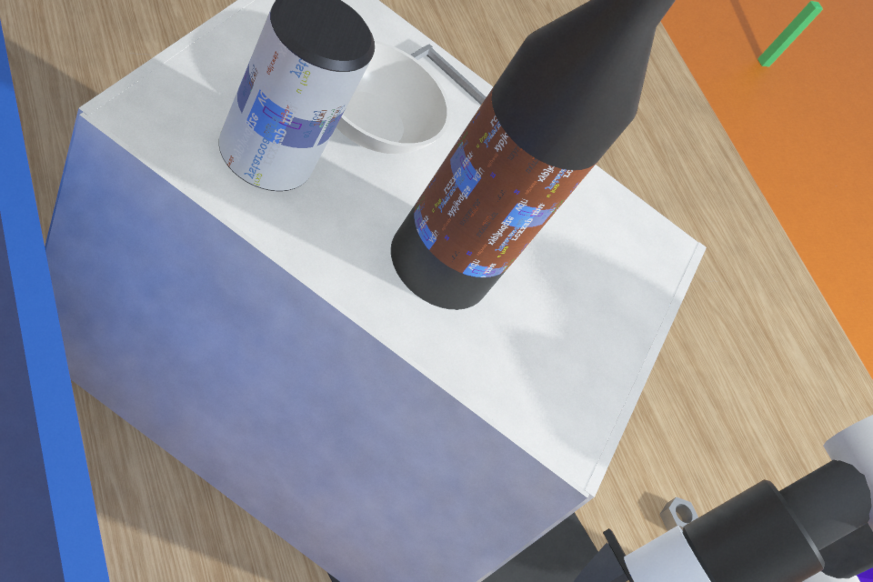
Euclidean distance the spot at pixel column 643, row 396 to the can @ column 295, row 91 (cm) = 66.0
measured depth of the hex key @ column 449, row 71 (cm) = 82.5
the spot at pixel column 368, row 456 camera depth (cm) = 72.6
camera depth of the can @ column 295, row 91 (cm) = 60.2
the nut @ column 678, row 507 z-depth (cm) = 105.2
depth to the spot at pixel column 44, row 427 (cm) = 51.3
the bowl @ column 396, row 105 distance to camera (cm) = 77.1
